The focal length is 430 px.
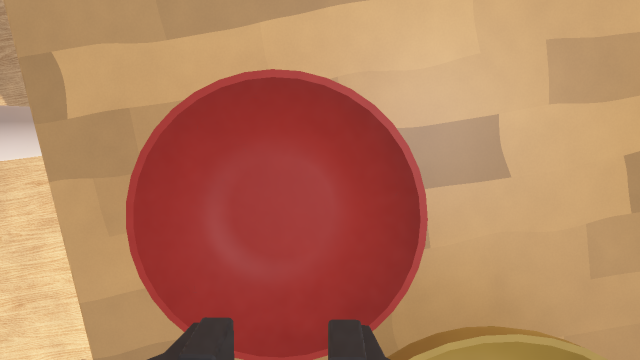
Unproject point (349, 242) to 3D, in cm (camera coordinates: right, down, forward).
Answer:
(1.4, 3.0, 20.5)

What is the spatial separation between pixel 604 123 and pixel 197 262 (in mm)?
205

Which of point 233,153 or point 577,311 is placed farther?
point 577,311

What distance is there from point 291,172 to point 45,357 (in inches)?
38.17

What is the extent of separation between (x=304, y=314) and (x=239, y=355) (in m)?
0.034

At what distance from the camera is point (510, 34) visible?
0.199 metres

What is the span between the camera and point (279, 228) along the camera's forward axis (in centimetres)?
20.6

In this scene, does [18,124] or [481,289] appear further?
[18,124]

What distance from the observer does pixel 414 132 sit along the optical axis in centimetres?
20.5

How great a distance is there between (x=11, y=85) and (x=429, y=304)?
91.7 cm

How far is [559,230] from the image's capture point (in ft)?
0.699

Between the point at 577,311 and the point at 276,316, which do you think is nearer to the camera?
the point at 276,316

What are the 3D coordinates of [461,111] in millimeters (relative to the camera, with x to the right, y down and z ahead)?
(68, -33, 204)

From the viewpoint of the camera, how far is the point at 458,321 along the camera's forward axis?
0.219 metres

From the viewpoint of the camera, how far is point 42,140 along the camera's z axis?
20.1 cm

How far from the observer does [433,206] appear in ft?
0.689

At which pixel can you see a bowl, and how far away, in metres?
[276, 212], 0.205 metres

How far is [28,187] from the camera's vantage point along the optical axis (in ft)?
2.778
